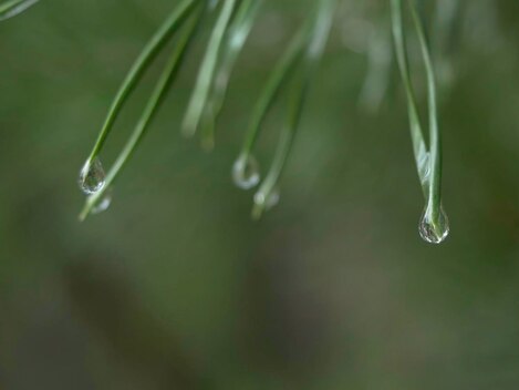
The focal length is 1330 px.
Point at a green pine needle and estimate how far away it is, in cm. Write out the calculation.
Position in the image: (146, 112)
Opposite edges: (84, 218), (199, 8)
Span in pixels = √((199 - 84)² + (218 - 8)²) = 239 px
Actual span ≈ 2.4 cm
Depth = focal length × actual span / span in pixels = 1330 × 2.4 / 239 = 13.4 cm
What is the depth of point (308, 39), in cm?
17.4
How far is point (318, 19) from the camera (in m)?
0.17
